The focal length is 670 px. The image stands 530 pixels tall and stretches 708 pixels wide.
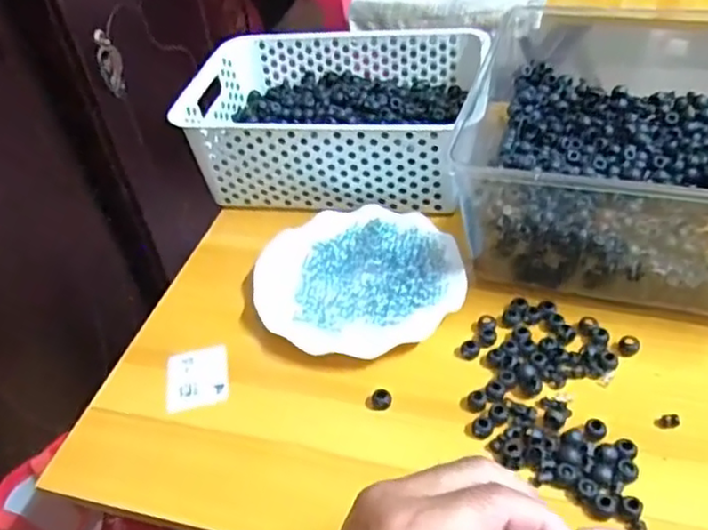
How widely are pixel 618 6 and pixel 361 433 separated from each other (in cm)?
83.4

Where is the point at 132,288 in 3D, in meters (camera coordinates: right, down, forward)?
(-0.326, 0.035, 0.984)

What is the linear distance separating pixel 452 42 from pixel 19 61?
19.75 inches

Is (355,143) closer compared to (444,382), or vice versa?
(444,382)

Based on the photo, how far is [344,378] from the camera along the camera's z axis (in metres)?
0.541

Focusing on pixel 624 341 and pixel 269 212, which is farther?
pixel 269 212

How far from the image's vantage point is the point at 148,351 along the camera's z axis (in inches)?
22.99

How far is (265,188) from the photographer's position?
0.693 meters

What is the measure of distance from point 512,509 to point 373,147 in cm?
40.6

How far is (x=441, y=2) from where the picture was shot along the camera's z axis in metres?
1.073

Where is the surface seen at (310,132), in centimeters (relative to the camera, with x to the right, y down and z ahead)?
(-4.0, -12.5, 62.8)

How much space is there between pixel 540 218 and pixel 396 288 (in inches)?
5.47

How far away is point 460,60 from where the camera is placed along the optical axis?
750 millimetres

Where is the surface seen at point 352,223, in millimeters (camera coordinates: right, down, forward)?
(-1, -41, 661)

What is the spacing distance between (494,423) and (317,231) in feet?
0.864

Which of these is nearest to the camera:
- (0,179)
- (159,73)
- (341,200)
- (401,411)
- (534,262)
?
(401,411)

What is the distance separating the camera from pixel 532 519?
288mm

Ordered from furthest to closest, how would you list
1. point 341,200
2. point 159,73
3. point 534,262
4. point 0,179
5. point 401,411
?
1. point 159,73
2. point 0,179
3. point 341,200
4. point 534,262
5. point 401,411

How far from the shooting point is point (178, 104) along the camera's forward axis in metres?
0.685

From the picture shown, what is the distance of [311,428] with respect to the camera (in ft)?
1.720

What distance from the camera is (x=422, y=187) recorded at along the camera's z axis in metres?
0.655

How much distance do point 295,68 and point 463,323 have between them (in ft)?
1.319

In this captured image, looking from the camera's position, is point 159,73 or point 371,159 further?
point 159,73
